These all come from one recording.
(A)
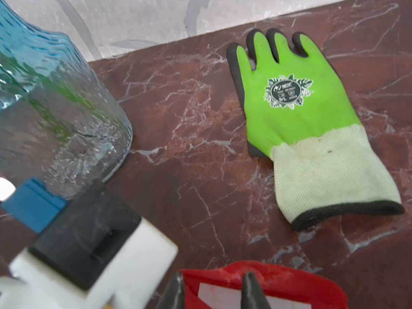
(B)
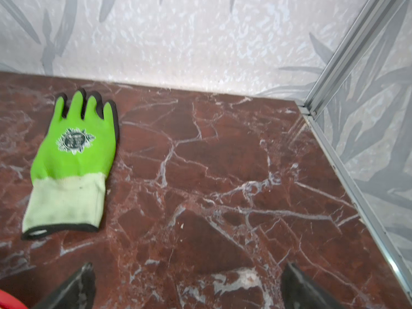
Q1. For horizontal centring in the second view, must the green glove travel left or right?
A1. right

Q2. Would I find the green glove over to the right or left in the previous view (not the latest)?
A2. right

